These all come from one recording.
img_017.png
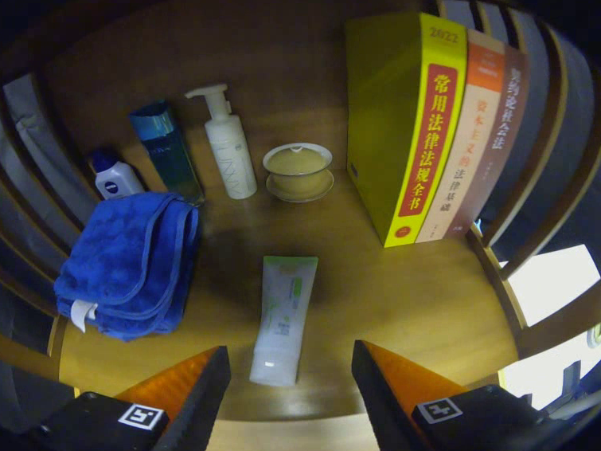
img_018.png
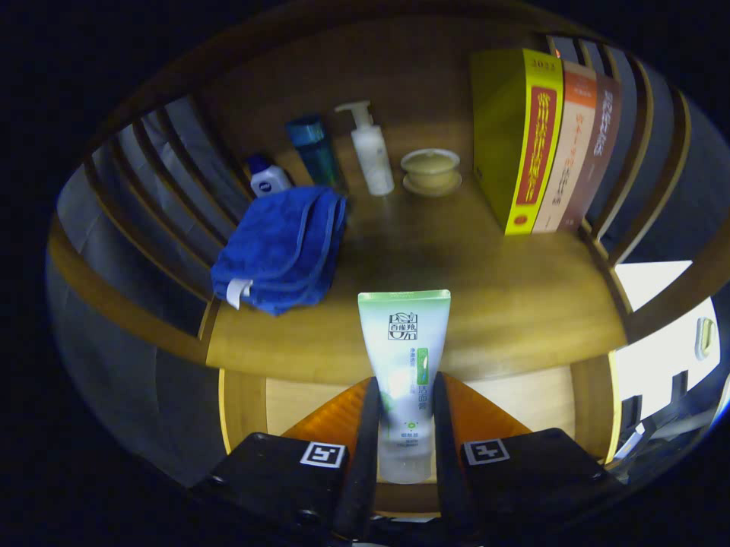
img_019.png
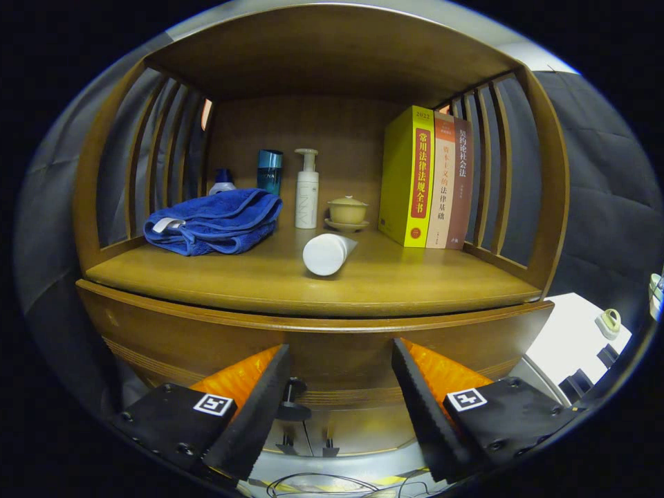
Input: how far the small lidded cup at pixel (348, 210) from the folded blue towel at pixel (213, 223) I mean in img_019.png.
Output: 9.6 inches
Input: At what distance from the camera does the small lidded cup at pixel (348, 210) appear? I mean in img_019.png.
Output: 16.2 inches
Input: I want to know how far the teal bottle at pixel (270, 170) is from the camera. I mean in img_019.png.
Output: 16.0 inches
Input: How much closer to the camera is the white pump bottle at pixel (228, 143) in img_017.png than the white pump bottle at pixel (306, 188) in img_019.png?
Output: 5.5 inches
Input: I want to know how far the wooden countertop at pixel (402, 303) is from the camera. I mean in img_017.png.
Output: 9.0 inches
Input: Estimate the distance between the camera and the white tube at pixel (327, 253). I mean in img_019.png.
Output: 7.6 inches
